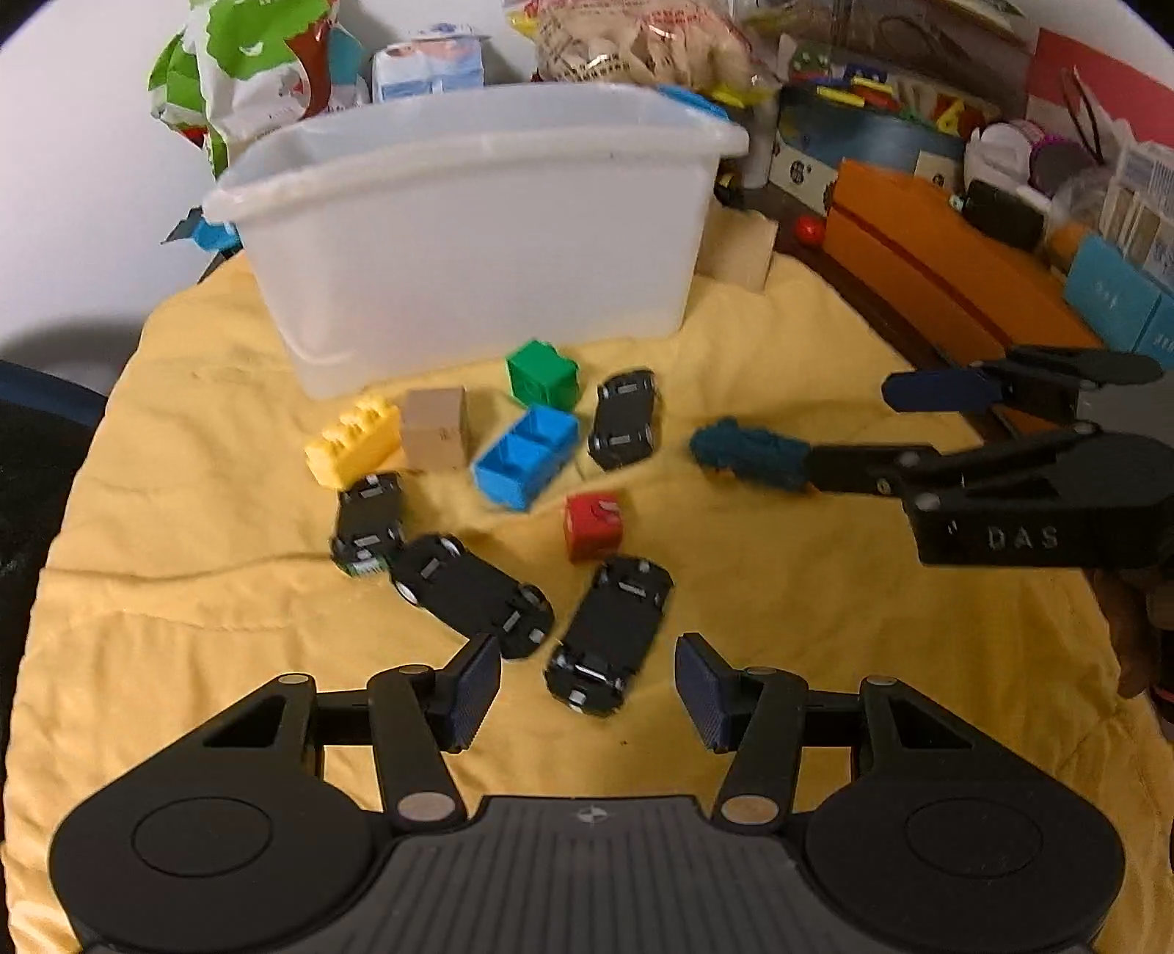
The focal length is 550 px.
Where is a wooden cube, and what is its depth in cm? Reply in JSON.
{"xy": [434, 428], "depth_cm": 23.9}
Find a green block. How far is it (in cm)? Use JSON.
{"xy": [544, 376], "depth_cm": 25.9}
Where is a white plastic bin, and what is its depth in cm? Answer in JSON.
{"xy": [422, 233], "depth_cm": 22.6}
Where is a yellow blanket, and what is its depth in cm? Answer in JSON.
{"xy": [189, 581], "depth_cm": 20.5}
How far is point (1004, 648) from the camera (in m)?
0.19
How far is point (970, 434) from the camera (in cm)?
28.2
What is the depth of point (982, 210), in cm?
30.0
